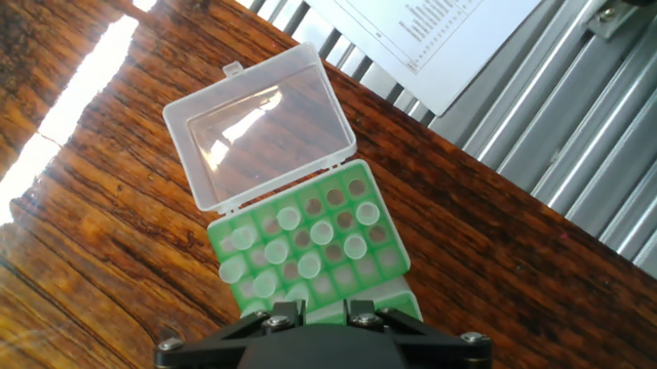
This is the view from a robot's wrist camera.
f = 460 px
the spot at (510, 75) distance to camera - 0.44 meters
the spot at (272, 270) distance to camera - 0.32 meters
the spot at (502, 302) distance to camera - 0.45 meters
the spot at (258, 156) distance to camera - 0.43 meters
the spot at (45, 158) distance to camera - 0.47 meters
